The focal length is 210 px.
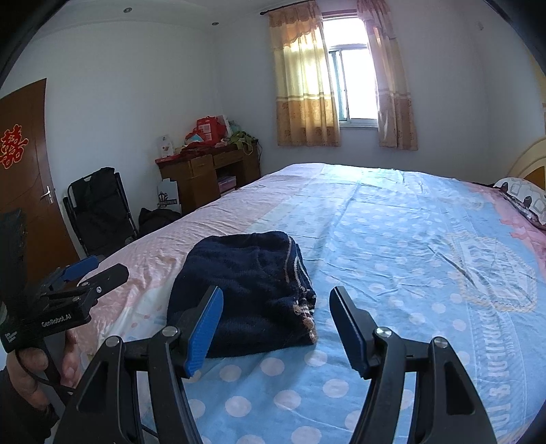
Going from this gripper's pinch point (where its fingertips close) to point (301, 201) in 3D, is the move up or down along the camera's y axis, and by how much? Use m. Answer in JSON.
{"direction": "up", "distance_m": 0.156}

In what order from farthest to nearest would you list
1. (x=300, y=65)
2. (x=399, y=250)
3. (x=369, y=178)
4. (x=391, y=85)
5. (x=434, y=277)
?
(x=300, y=65)
(x=391, y=85)
(x=369, y=178)
(x=399, y=250)
(x=434, y=277)

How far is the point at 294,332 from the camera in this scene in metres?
0.25

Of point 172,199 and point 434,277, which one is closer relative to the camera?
point 434,277

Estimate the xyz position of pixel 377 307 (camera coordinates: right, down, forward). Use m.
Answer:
(0.164, 0.119, 0.295)

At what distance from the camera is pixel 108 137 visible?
4.414 ft

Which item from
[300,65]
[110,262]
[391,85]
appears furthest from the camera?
[300,65]

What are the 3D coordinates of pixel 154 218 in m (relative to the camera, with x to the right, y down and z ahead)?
(-1.203, -0.145, 1.811)

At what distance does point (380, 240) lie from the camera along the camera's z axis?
18.59 inches

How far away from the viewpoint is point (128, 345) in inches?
2.55

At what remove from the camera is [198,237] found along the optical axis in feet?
1.92

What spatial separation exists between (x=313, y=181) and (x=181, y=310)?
889 millimetres

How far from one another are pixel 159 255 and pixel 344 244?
483mm

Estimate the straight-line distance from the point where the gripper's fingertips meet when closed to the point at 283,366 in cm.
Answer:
16.3

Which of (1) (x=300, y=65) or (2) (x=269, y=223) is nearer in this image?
(2) (x=269, y=223)

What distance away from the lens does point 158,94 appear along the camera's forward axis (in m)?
1.65

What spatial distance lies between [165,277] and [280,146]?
228.0 centimetres

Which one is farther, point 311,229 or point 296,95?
point 296,95

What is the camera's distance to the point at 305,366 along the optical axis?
0.22m

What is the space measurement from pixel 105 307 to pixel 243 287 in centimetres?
33.1

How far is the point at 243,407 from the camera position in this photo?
177 mm

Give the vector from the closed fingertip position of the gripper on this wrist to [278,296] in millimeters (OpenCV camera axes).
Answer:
(2, 53, 162)

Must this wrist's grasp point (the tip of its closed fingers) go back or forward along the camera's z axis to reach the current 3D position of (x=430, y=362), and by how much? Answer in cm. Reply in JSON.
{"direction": "back", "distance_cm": 7.6}

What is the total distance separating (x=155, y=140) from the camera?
181.8 cm

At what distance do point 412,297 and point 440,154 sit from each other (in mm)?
2015

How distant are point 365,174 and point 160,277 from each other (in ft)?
3.69

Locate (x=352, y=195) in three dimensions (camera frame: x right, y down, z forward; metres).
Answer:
(0.301, -0.148, 0.782)
